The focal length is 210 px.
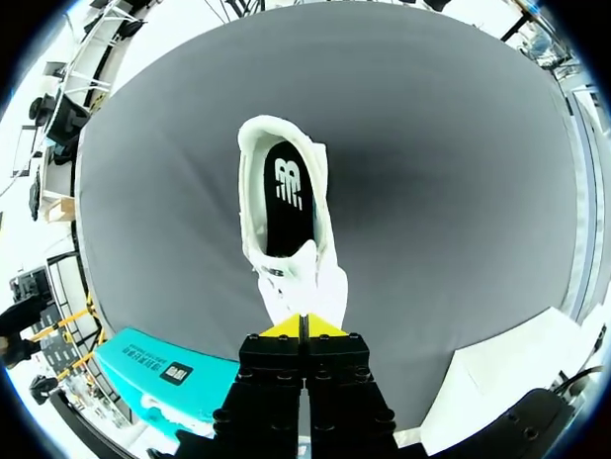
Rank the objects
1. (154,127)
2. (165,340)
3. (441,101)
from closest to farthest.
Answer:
(441,101), (154,127), (165,340)

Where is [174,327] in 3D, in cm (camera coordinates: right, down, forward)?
(-27.7, 20.6, 34.2)

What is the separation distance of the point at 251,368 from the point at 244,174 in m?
0.172

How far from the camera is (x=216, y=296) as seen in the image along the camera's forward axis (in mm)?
310

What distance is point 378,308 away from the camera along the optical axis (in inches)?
10.74

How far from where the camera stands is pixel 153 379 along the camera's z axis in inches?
9.10

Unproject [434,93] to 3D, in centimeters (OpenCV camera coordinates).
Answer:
(19.4, -20.6, 22.0)

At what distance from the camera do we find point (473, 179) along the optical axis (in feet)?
0.749

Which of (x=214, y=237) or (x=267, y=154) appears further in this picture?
(x=214, y=237)

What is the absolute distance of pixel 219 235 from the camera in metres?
0.294

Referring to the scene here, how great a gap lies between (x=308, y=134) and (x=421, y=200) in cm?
17.4

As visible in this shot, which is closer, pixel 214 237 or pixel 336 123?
pixel 336 123

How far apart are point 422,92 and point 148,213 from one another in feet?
1.665

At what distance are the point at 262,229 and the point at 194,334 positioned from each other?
28.4cm

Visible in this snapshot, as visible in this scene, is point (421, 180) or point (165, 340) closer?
point (421, 180)

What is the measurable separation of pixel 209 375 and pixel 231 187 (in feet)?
1.080

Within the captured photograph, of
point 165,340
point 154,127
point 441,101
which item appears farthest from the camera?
point 165,340

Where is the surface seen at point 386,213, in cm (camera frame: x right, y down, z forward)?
(10.4, -2.1, 25.6)

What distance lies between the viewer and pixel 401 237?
0.842 ft

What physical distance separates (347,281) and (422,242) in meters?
0.117

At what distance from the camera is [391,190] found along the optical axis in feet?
0.825

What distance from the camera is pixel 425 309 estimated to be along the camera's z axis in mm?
262

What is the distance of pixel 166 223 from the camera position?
309mm
